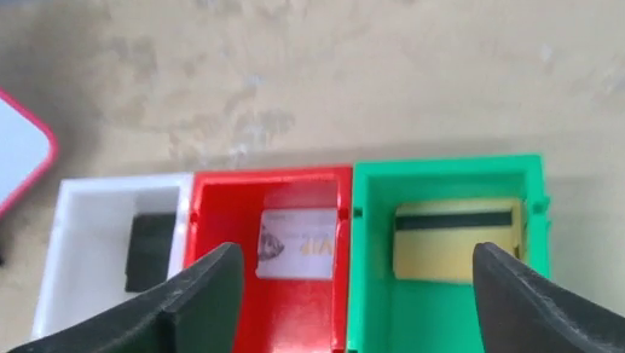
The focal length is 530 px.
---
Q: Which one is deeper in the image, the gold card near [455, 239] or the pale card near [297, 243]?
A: The pale card.
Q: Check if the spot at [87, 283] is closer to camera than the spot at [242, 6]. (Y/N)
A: Y.
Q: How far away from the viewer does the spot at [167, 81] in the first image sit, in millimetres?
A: About 538 millimeters.
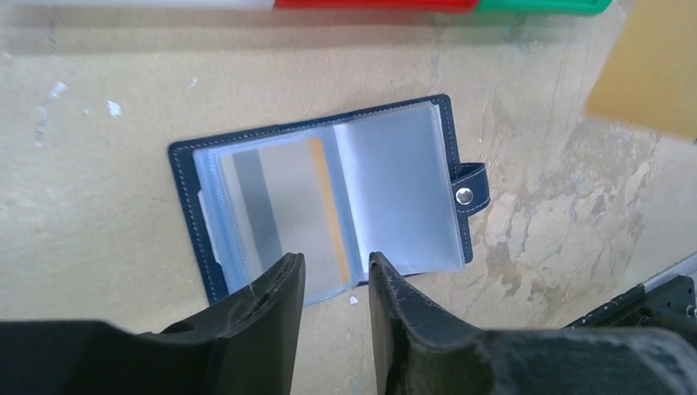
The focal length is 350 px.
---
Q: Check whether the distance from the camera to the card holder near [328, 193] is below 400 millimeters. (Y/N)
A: Y.
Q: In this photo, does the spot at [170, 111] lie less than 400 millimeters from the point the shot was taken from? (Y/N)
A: Y.
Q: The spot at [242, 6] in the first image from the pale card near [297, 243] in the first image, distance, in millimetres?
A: About 253 millimeters.
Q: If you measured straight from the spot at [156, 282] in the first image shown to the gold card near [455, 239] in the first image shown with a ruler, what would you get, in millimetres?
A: About 251 millimeters.
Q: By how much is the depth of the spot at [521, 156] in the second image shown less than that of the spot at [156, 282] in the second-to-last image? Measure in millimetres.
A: 178 millimeters.
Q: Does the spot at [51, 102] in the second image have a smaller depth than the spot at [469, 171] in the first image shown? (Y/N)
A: Y.
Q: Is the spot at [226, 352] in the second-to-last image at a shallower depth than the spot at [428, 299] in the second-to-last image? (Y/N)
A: Y.
